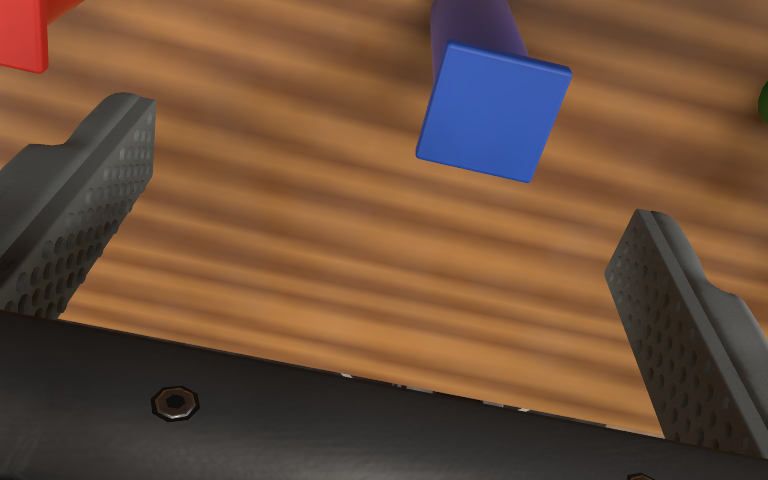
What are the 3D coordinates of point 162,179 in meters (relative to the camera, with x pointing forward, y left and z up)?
(0.460, 0.145, 0.040)

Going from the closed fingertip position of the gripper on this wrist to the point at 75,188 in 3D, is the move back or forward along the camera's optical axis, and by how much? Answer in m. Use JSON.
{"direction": "back", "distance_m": 0.045}

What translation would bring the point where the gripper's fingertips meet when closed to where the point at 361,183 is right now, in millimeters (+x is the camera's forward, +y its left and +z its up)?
(292, 17, 25)

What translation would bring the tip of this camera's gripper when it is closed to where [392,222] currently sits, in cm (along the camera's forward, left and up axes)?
(30.7, -0.3, 0.0)

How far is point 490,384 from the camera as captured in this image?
0.550 meters

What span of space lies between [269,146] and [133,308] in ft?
0.578

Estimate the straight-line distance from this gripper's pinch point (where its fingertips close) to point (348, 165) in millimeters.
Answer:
288

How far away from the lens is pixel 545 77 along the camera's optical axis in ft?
0.876

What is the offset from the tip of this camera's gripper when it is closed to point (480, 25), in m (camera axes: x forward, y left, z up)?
(0.142, -0.040, 0.082)

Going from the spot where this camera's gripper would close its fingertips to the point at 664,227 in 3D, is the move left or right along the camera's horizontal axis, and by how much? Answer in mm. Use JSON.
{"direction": "right", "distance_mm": 60}

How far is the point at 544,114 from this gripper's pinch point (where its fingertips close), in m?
0.132

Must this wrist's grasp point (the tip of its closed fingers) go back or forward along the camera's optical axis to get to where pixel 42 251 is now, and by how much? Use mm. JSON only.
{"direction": "back", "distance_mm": 56}

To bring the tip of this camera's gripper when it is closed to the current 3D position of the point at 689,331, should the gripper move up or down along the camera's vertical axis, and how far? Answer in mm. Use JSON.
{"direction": "down", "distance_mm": 28}

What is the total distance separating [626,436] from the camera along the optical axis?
0.081 m

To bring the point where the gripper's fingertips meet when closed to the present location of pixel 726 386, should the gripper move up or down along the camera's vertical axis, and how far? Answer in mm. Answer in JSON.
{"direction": "down", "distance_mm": 35}

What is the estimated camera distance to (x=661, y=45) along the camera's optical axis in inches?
15.72

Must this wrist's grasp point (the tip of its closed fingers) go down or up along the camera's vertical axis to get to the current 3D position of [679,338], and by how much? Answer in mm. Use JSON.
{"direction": "down", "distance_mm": 30}

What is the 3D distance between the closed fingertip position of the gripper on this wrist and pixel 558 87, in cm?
13.1

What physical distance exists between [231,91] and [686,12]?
26.4 centimetres

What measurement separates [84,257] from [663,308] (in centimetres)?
11.2
